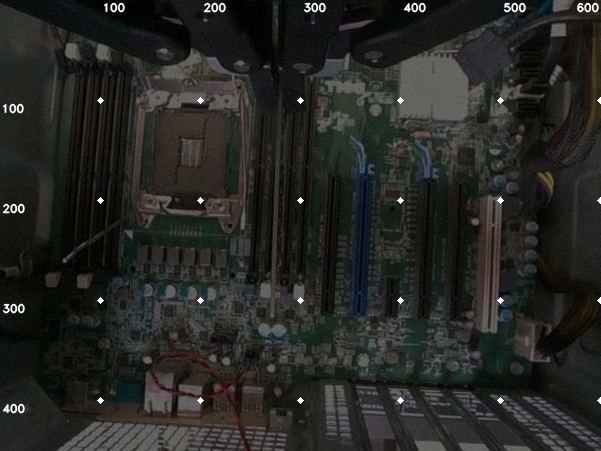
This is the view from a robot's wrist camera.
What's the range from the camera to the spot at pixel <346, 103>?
Depth: 28.8 centimeters.
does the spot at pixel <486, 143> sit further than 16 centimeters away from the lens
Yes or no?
Yes
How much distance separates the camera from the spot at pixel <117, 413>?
Looks like 26.1 centimeters.
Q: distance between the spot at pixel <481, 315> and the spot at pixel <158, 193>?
Around 22.0 centimeters, point to point.
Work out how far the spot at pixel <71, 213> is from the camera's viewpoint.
About 29.3 centimeters from the camera.
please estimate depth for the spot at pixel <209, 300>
The depth is 28.1 centimeters.
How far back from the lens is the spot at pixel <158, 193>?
It's roughly 29.2 centimeters from the lens.
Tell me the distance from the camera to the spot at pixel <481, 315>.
It's about 26.4 centimeters away.
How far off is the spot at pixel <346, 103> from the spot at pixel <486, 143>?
They're about 9.6 centimeters apart.
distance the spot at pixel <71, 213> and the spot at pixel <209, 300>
About 10.9 centimeters apart.
